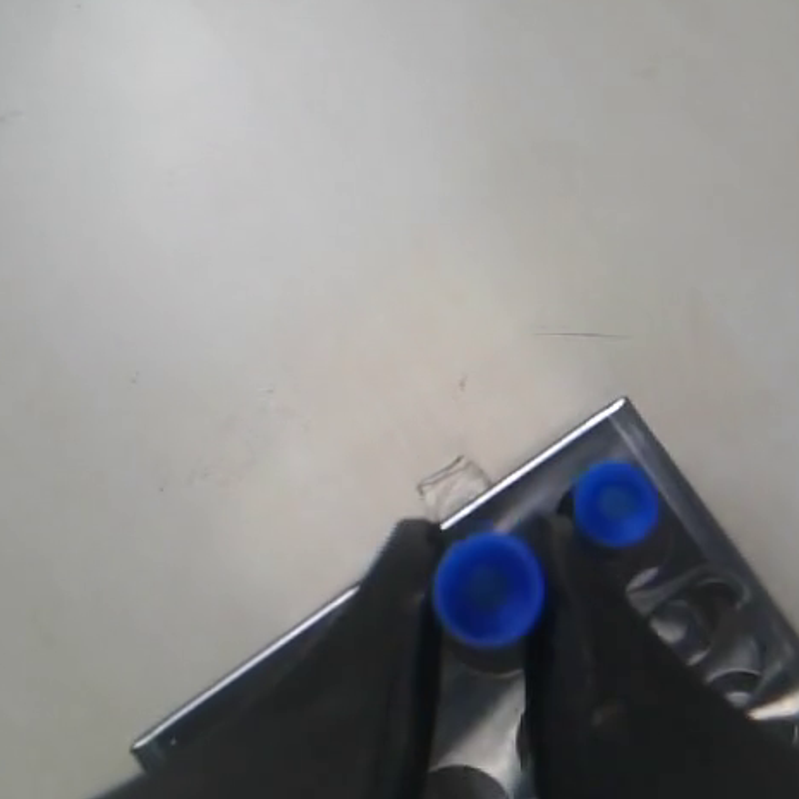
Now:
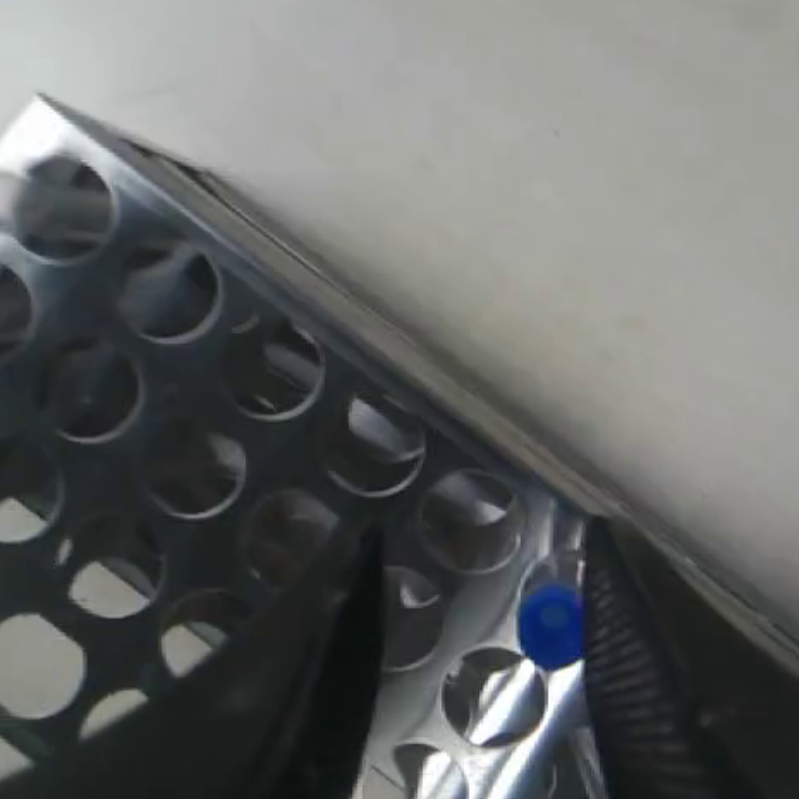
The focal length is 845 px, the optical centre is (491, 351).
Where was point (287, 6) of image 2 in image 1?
[751, 273]
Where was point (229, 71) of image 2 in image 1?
[672, 318]
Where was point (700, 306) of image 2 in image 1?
out of view
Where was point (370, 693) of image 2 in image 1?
on the gripper
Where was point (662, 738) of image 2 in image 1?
on the gripper
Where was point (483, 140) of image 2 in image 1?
out of view
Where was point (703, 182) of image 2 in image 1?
out of view
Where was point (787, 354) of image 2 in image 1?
out of view
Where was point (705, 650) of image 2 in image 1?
on the gripper
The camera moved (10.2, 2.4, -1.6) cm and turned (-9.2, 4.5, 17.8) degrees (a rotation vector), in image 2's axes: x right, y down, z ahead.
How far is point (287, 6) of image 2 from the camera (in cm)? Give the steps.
Same point in image 1: (751, 273)
Lens distortion: small
With the camera's turn undone = (751, 273) rotated by (9.2, -4.5, -17.8) degrees = (631, 70)
Shift in x = 631 - 287 = 344 px
Pixels from centre = 631 - 491 = 140 px
Depth = (focal length * move right - pixels from centre * move ahead) / shift = (845 * 10.2 - 140 * (-1.6)) / 344 = (8619 - (-224)) / 344 = 8843 / 344 = 25.7 cm
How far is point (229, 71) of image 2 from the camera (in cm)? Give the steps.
Same point in image 1: (672, 318)
Lens distortion: small
With the camera's turn undone = (672, 318) rotated by (9.2, -4.5, -17.8) degrees = (568, 139)
Shift in x = 568 - 229 = 339 px
Pixels from centre = 568 - 491 = 77 px
Depth = (focal length * move right - pixels from centre * move ahead) / shift = (845 * 10.2 - 77 * (-1.6)) / 339 = (8619 - (-123.2)) / 339 = 8742.2 / 339 = 25.8 cm
